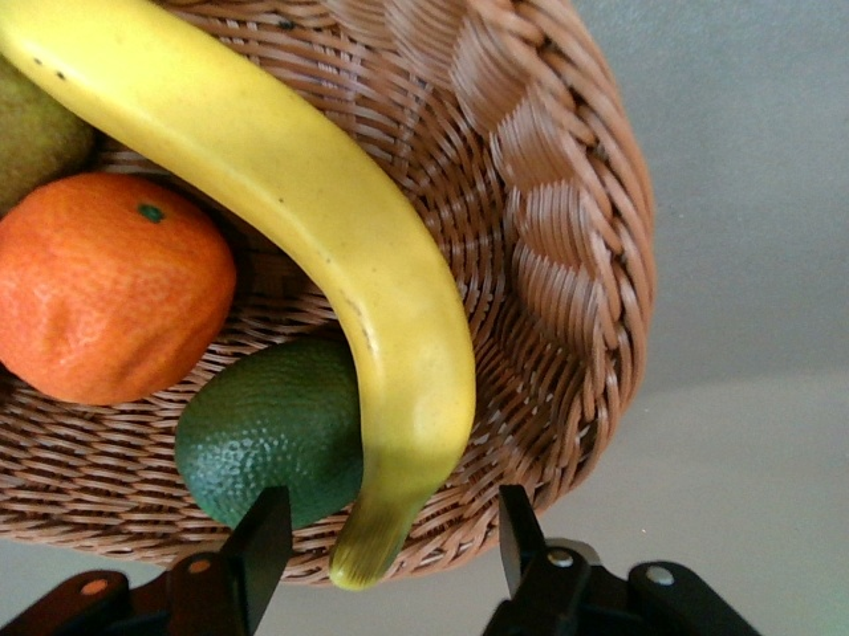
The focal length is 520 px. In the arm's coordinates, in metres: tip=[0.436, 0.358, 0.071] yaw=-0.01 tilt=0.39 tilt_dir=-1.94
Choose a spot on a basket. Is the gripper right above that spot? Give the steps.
Basket: at (572, 252)
Going straight down, the gripper lands at: (393, 506)
Offset right in the picture ≈ 0.048 m
Offset up in the picture ≈ 0.081 m
Picture right, in the arm's axes = (cos(yaw), sin(yaw)) = (cos(-0.01), sin(-0.01)) = (1.000, -0.010)
Picture up, in the arm's axes = (-sin(yaw), cos(yaw)) = (0.010, 1.000)
Move = offset right * picture right + offset up * picture up = 0.048 * (1.000, -0.010) + 0.081 * (0.010, 1.000) = (0.049, 0.081) m
New position = tip + move = (0.436, 0.358) + (0.049, 0.081) = (0.485, 0.439) m
Distance to move = sqrt(0.049^2 + 0.081^2) = 0.095 m
Lined up (within 0.02 m)? 0.095 >= 0.02, so no
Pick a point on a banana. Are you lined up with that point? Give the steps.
Banana: at (332, 252)
Going straight down, the gripper lands at: (393, 506)
Offset right in the picture ≈ -0.016 m
Offset up in the picture ≈ 0.081 m
Picture right, in the arm's axes = (cos(yaw), sin(yaw)) = (cos(-0.01), sin(-0.01)) = (1.000, -0.010)
Picture up, in the arm's axes = (-sin(yaw), cos(yaw)) = (0.010, 1.000)
Move = offset right * picture right + offset up * picture up = -0.016 * (1.000, -0.010) + 0.081 * (0.010, 1.000) = (-0.015, 0.081) m
New position = tip + move = (0.436, 0.358) + (-0.015, 0.081) = (0.421, 0.439) m
Distance to move = sqrt((-0.015)^2 + 0.081^2) = 0.082 m
Lined up (within 0.02 m)? 0.082 >= 0.02, so no
